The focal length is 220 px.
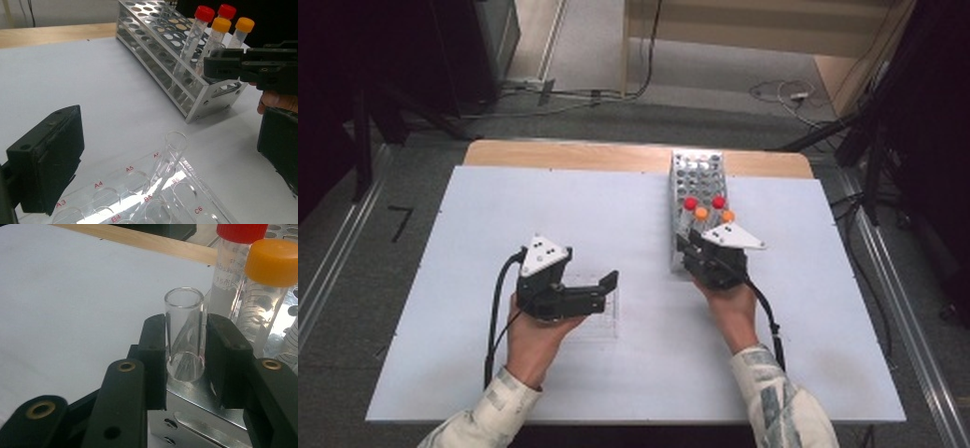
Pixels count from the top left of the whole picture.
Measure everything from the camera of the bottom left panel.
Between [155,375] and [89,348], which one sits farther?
[89,348]

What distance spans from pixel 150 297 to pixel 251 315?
0.187 metres

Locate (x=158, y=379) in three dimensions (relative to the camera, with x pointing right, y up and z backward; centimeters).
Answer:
(0.3, -1.4, -7.1)

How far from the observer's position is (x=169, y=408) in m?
0.112

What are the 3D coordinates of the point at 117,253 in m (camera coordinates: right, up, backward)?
(-0.049, 0.131, -0.353)

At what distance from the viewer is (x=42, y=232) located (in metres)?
0.419

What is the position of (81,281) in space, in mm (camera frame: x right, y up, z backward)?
(-89, 72, -301)

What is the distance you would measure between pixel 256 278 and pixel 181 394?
5.9 centimetres

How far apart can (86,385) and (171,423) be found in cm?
9.3

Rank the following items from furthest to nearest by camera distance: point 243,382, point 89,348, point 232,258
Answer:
point 89,348, point 232,258, point 243,382

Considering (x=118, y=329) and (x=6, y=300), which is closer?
(x=118, y=329)

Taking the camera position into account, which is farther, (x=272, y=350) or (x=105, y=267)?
(x=105, y=267)

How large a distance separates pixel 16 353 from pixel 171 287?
0.184m

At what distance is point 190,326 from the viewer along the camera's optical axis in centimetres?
8.2

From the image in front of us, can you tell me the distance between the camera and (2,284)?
0.303 m

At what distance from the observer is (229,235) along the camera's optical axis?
9.0cm

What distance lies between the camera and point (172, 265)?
321 mm

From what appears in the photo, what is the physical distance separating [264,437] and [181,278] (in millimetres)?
260

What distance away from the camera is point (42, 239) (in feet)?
1.306

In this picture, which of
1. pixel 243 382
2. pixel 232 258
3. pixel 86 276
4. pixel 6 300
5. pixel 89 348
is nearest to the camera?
pixel 243 382

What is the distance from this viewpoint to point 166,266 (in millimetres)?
318

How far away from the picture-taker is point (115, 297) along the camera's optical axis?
273mm

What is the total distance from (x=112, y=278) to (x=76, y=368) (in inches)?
5.78
